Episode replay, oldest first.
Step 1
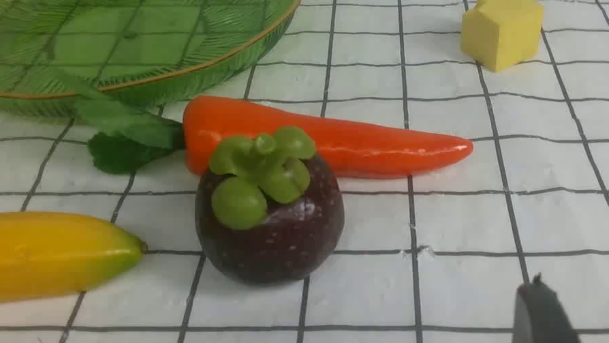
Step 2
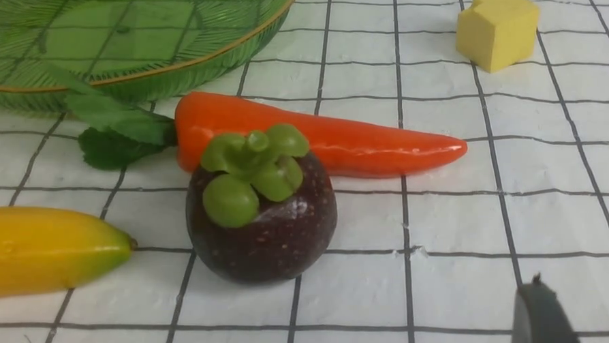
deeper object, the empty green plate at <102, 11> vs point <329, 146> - The empty green plate at <102, 11>
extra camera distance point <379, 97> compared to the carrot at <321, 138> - 6.8 cm
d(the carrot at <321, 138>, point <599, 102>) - 18.1 cm
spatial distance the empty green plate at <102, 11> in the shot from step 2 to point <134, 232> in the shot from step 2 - 23.0 cm
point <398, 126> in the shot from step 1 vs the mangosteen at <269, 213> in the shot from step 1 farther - Point <398, 126> in the shot from step 1
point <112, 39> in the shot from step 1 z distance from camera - 45.6 cm
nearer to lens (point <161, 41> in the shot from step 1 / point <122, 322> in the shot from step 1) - Point <122, 322> in the shot from step 1
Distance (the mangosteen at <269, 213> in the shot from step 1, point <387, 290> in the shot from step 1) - 6.9 cm
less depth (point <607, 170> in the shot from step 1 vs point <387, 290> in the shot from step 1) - Point <387, 290> in the shot from step 1
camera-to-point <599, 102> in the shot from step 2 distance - 36.6 cm
